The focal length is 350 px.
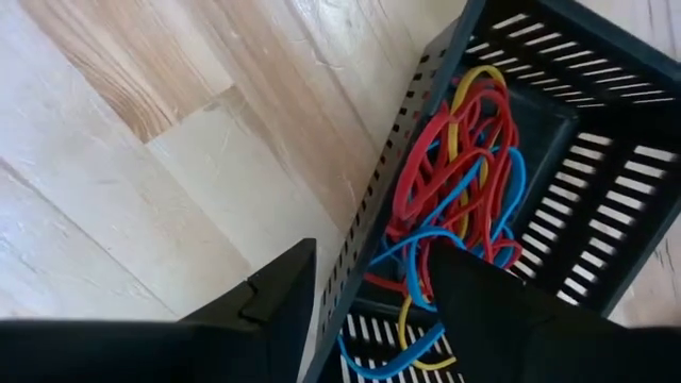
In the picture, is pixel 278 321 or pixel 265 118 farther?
pixel 265 118

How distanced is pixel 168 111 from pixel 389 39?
0.09 m

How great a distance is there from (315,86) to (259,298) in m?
0.10

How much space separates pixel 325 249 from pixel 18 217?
12.7 cm

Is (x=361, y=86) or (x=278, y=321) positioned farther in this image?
(x=361, y=86)

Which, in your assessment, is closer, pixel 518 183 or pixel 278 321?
pixel 278 321

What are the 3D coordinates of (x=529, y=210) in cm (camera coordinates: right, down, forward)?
(9.7, 0.8, 17.6)

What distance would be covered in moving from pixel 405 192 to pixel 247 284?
50mm

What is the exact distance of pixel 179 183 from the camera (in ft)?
0.47

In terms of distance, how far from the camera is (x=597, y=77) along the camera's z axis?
0.12m

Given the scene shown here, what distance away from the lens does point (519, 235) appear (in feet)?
0.59

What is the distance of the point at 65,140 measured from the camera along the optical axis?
5.15 inches

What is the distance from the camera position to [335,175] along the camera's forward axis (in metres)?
0.16

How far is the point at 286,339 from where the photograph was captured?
0.07 metres

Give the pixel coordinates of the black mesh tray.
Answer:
(553, 160)

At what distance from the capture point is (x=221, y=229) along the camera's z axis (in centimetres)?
15.5

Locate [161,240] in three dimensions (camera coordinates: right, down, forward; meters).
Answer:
(-0.079, 0.021, 0.151)

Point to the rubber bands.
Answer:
(458, 202)

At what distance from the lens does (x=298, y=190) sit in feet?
0.51
